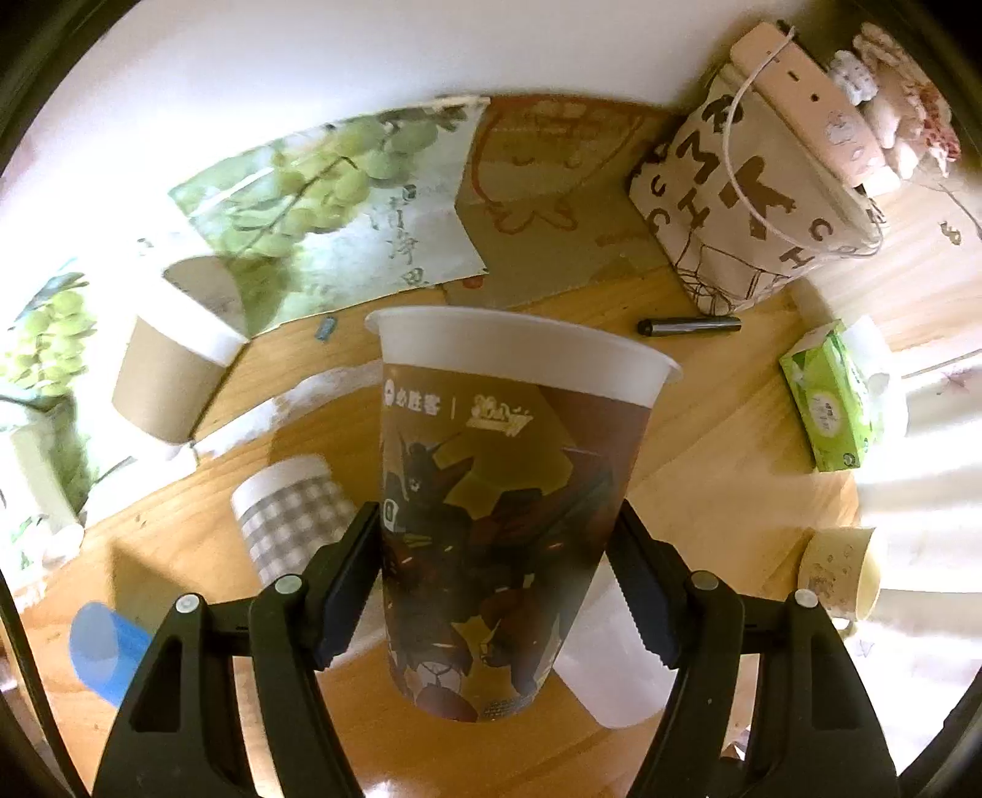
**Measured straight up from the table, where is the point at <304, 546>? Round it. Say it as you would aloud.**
Six centimetres

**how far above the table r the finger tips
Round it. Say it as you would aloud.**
Seven centimetres

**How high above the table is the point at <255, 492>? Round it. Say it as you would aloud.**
Five centimetres

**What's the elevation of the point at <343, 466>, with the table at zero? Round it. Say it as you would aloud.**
Zero centimetres

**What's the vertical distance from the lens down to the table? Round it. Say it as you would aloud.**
Twenty-one centimetres

